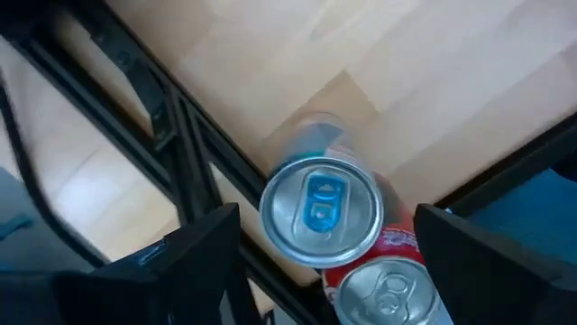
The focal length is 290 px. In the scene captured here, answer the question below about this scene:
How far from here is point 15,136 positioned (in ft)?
0.869

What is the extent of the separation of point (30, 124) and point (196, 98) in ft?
0.529

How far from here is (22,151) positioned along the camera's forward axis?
10.67 inches

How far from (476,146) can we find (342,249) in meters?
0.181

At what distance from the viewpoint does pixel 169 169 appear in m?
0.186

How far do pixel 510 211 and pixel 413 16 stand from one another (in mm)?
187

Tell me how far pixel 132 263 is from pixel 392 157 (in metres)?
0.225

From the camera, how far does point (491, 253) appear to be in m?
0.067

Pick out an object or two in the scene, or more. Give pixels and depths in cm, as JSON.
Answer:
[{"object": "red can", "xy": [388, 288], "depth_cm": 14.5}, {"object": "silver-topped can", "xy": [321, 210], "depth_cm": 12.9}]

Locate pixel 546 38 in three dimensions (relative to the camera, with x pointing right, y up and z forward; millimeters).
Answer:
(188, 94, 213)

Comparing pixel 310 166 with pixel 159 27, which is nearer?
pixel 310 166

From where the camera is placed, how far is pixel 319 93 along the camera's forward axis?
23.7cm

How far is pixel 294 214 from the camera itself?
0.132m

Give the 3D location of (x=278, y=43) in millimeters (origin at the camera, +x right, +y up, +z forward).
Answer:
(-10, 95, 227)

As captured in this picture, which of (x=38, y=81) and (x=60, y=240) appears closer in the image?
(x=38, y=81)

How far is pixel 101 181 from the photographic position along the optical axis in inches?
10.96

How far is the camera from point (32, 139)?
269 mm

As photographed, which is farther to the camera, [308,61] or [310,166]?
[308,61]
